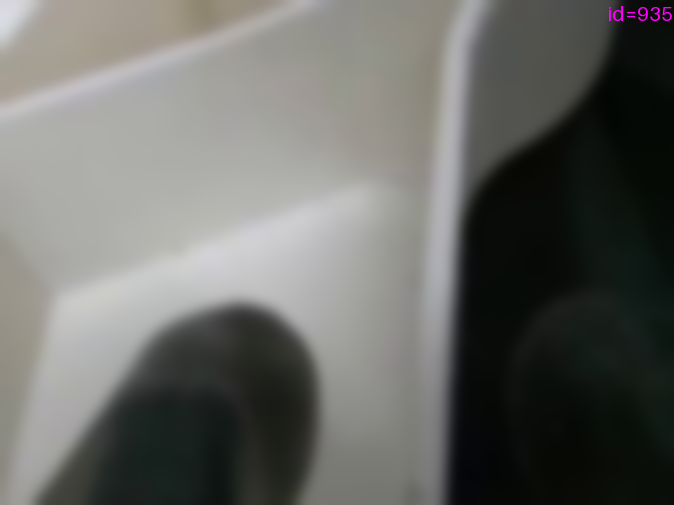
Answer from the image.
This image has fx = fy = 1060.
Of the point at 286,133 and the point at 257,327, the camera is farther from the point at 286,133.
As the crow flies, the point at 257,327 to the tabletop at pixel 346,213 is 5.6 cm.
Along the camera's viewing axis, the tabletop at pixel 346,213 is 14.4 cm out.
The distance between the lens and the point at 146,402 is 7.4 cm.
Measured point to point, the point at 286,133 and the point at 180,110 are 1.4 cm apart.
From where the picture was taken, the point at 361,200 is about 14.4 cm away.
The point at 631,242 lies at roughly 13.5 cm from the camera.
